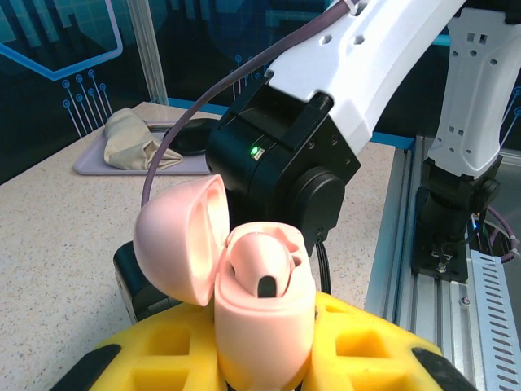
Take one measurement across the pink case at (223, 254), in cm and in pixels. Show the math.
True span ≈ 4.5 cm
Opposite edges: (172, 189), (307, 363)
Span in the image = √((307 - 172)² + (363 - 189)²) = 220 px
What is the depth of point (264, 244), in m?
0.06
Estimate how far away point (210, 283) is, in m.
0.06
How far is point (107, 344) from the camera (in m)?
0.06
